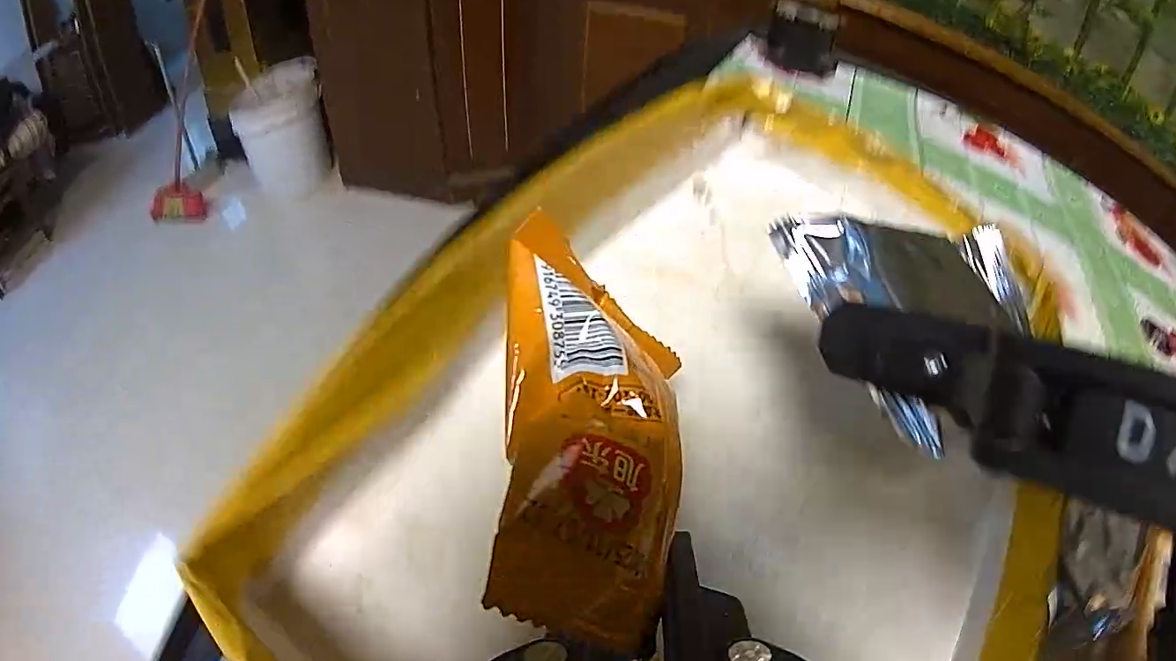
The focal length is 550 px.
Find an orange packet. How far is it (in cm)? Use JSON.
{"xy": [589, 401], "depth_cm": 9.3}
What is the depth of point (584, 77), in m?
1.121
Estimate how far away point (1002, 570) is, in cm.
14.9
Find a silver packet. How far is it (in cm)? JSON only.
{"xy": [838, 258], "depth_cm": 13.4}
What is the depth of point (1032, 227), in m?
0.304
